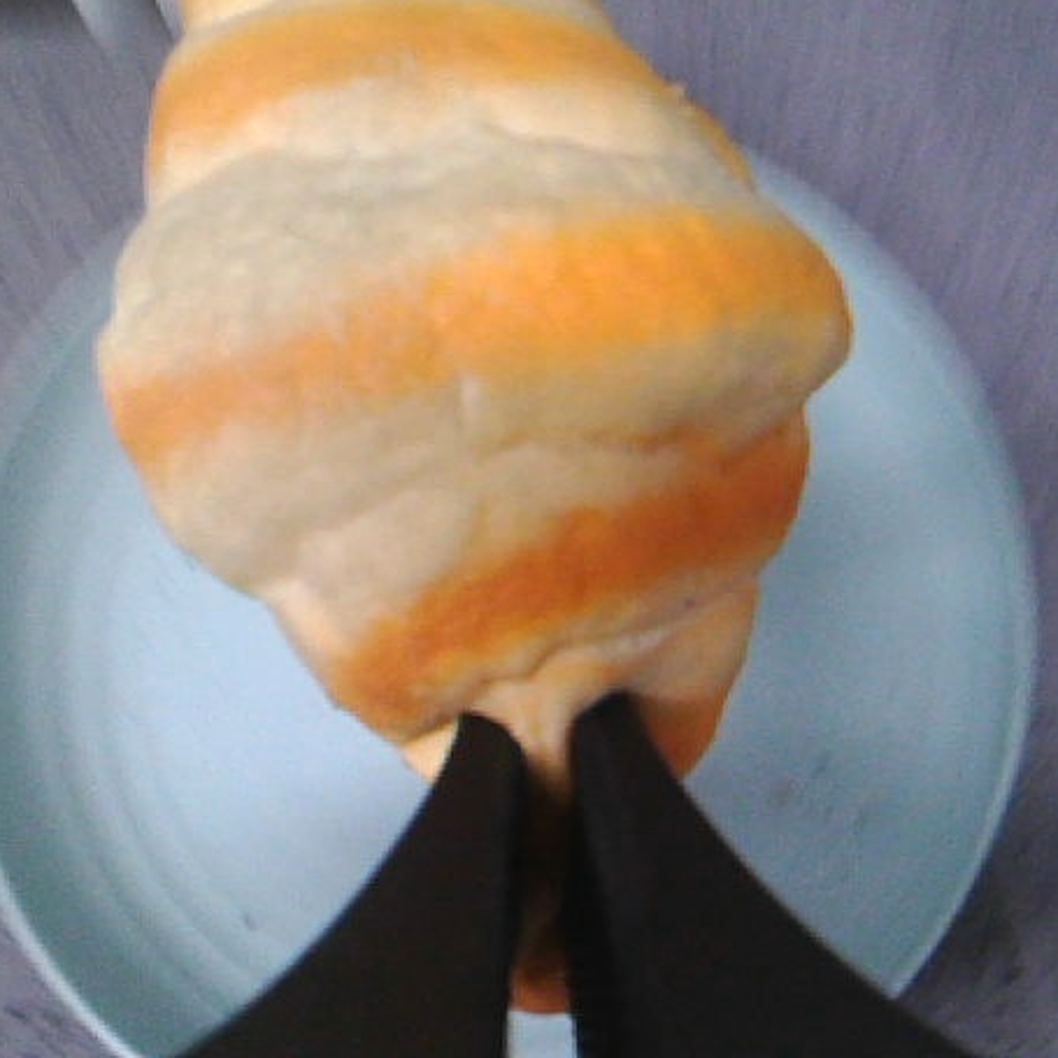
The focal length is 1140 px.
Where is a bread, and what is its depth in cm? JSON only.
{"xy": [466, 349], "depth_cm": 10.9}
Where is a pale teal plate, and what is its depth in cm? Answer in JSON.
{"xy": [170, 808], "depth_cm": 22.2}
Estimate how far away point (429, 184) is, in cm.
11.8
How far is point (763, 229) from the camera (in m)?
0.121
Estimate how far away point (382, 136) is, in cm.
12.2
